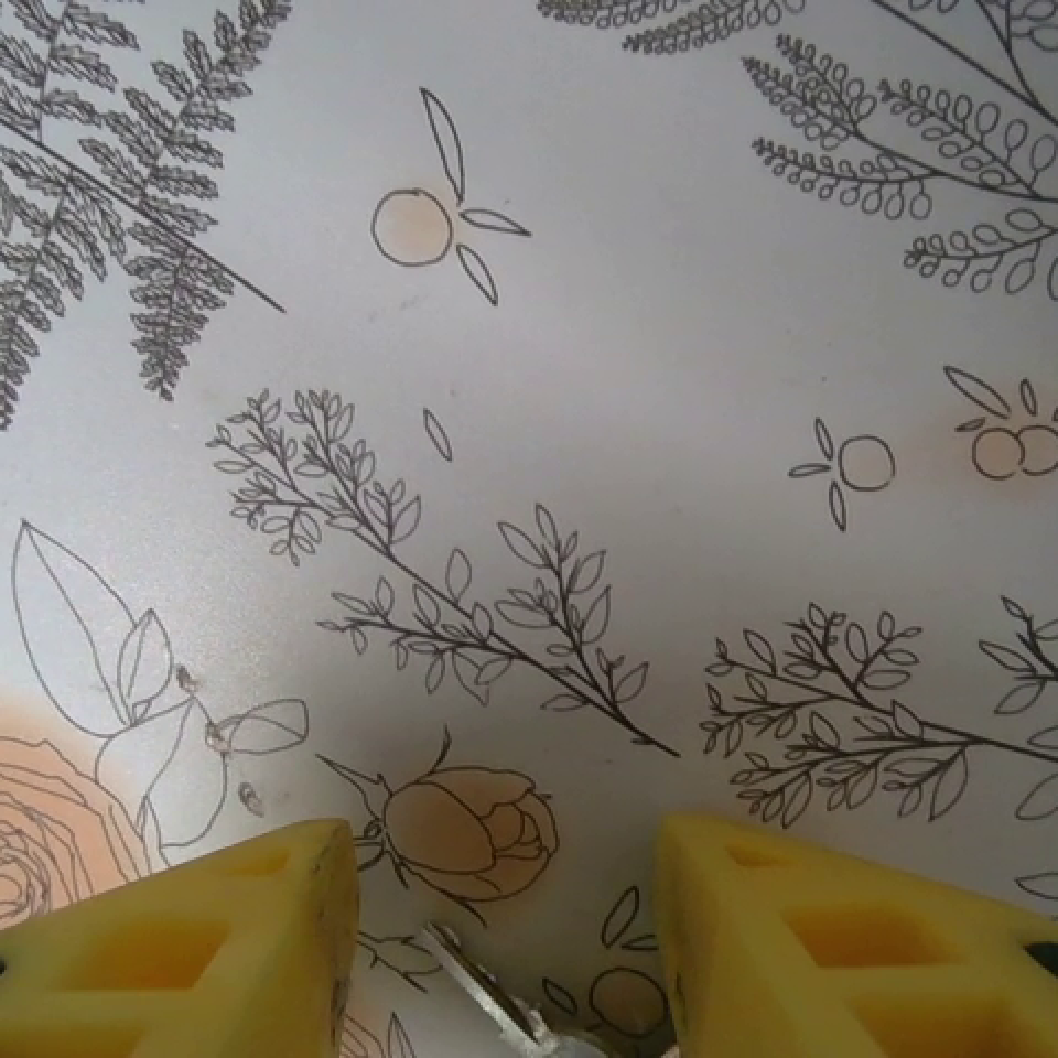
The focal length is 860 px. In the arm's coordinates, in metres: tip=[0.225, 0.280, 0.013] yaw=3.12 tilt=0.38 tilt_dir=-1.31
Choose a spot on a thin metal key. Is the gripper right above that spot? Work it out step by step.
Thin metal key: pixel (514, 1010)
Spot straight below the gripper: (507, 851)
Error right in the picture ≈ 0.000 m
Error up in the picture ≈ -0.018 m
Picture right, in the arm's axes = (cos(yaw), sin(yaw)) = (cos(3.12), sin(3.12)) = (-1.000, 0.022)
Picture up, in the arm's axes = (-sin(yaw), cos(yaw)) = (-0.022, -1.000)
Move = error right · picture right + error up · picture up = 0.000 · (-1.000, 0.022) + (-0.018) · (-0.022, -1.000) = (0.000, 0.018) m
Target = tip + move = (0.225, 0.280) + (0.000, 0.018) = (0.225, 0.298) m
Length of the move = √(0.000² + 0.018²) = 0.018 m
Lined up (within 0.02 m)? 0.018 < 0.02, so yes
